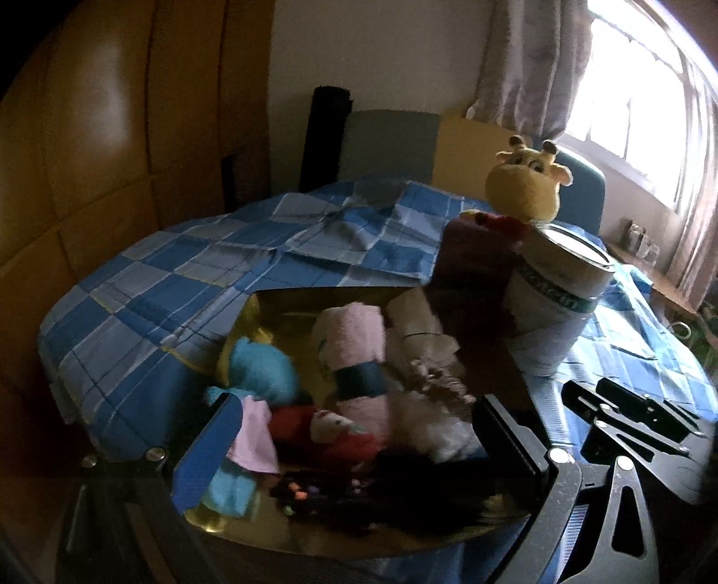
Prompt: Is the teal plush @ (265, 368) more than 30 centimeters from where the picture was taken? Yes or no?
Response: No.

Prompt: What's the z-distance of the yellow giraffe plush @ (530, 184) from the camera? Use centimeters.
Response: Approx. 26.9 centimeters.

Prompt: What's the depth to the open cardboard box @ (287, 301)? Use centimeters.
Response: Approx. 34.4 centimeters.

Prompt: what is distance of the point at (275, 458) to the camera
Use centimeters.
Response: Approx. 18.6 centimeters.

